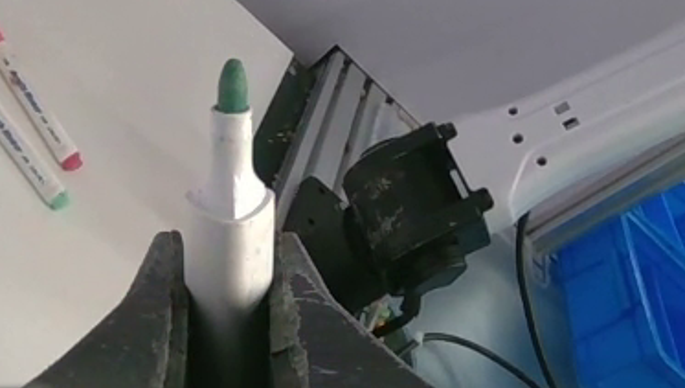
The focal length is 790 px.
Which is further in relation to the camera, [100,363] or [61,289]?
[61,289]

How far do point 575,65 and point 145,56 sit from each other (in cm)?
41.8

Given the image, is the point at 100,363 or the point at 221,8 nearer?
the point at 100,363

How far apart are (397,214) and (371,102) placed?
0.321 metres

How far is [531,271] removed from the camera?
835 millimetres

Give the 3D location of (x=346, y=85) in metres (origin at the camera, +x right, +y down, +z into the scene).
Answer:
(0.001, -0.105, 0.760)

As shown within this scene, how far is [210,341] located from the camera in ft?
0.365

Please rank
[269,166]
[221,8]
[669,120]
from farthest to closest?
[221,8]
[269,166]
[669,120]

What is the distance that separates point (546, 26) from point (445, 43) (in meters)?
0.092

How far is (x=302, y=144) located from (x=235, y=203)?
54.9 centimetres

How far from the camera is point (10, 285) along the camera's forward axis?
393mm

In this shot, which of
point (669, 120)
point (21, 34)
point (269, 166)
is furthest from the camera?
point (269, 166)

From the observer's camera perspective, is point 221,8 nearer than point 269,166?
No

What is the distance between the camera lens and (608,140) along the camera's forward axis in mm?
464

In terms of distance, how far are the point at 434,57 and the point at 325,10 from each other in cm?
11.7

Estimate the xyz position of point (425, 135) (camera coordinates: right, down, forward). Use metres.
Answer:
(0.048, -0.036, 0.482)

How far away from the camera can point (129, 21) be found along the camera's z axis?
1.909ft

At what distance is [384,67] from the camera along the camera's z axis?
31.18 inches

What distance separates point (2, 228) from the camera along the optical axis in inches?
16.04

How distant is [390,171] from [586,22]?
362 mm

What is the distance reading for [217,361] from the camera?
0.366ft

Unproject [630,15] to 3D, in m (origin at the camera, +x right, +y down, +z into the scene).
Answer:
(0.257, -0.162, 0.741)

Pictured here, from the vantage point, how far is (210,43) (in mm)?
649
